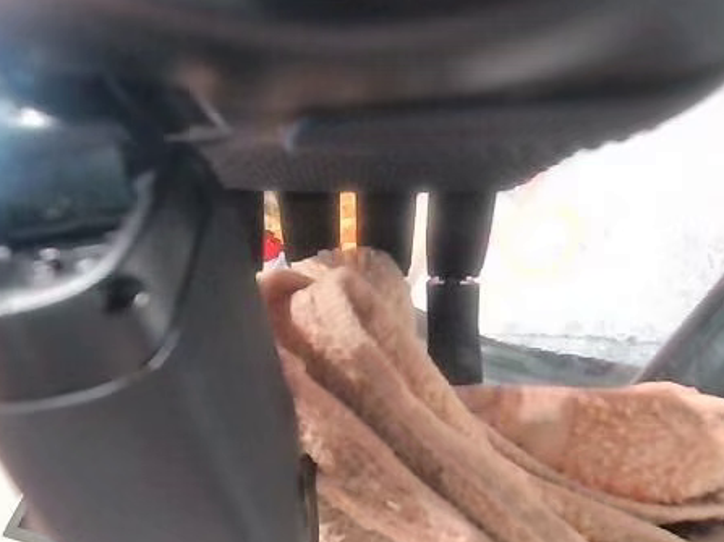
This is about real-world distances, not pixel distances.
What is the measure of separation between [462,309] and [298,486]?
70 millimetres

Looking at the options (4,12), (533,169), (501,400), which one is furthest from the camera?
(501,400)

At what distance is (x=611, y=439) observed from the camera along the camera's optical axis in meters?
0.102

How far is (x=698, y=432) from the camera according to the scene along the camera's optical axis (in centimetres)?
10.1

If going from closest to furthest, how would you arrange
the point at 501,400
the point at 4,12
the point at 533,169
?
the point at 4,12 < the point at 533,169 < the point at 501,400

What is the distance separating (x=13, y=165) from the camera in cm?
4.9

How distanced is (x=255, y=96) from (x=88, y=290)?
2.6 cm

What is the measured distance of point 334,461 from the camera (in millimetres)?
81

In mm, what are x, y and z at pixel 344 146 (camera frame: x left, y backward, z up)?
(2, -62, 15)

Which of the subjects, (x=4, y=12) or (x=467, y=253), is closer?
(x=4, y=12)

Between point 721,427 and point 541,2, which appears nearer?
point 541,2

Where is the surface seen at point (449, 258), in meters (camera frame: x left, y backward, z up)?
(-0.023, -0.129, 0.003)

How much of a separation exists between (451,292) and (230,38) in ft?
0.313

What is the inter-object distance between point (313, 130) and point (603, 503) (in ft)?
0.300

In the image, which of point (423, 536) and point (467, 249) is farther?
point (467, 249)

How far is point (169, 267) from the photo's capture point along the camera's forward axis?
0.052 metres

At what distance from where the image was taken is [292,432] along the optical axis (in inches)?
2.98

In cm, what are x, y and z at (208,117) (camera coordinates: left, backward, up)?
(1.7, -5.4, 1.7)

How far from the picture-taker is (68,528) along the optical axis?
0.192 ft

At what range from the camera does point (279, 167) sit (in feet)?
0.241

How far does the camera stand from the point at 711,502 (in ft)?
0.338

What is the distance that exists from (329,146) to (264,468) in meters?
0.045

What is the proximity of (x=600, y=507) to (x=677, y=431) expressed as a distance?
0.077 ft
